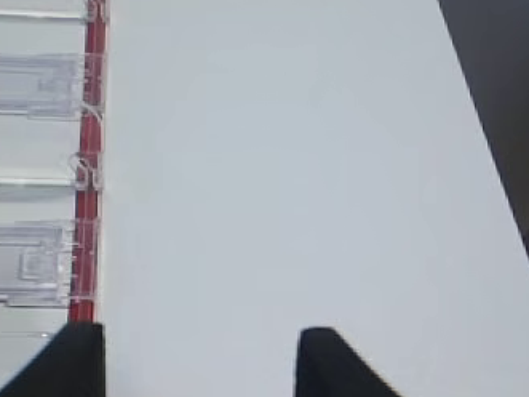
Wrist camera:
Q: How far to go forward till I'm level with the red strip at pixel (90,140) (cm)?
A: approximately 25.8cm
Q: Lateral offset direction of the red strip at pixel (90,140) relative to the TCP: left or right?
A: left
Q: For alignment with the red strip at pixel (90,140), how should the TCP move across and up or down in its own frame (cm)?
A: left by 5.6cm, down by 4.2cm
